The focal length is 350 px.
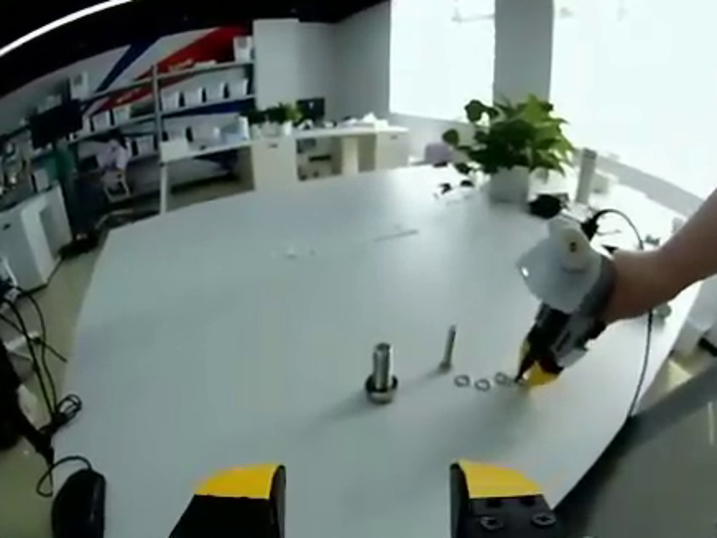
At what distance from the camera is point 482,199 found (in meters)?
1.04

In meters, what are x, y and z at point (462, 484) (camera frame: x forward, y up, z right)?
(0.088, -0.065, 0.032)

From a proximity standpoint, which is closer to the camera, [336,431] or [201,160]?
[336,431]

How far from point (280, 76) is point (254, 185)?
2.93m

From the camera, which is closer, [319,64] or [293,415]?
[293,415]

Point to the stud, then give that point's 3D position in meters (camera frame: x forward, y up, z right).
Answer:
[380, 372], at (0.342, -0.105, 0.023)

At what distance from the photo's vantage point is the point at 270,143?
2901mm

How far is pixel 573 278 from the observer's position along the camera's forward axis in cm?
25.6

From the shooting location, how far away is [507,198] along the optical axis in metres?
1.05

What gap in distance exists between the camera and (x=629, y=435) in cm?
27.6

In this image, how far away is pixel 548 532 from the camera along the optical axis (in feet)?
0.18

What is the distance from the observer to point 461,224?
83.4cm

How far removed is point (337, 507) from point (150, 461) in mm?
202

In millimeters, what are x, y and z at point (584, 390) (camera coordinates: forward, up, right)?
(349, -143, 285)

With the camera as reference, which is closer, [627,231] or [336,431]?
[336,431]

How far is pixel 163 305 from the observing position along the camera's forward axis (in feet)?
1.76

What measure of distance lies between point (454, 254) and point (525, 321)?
0.24 m

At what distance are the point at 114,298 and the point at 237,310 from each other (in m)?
0.30

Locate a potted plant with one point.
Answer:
(512, 142)
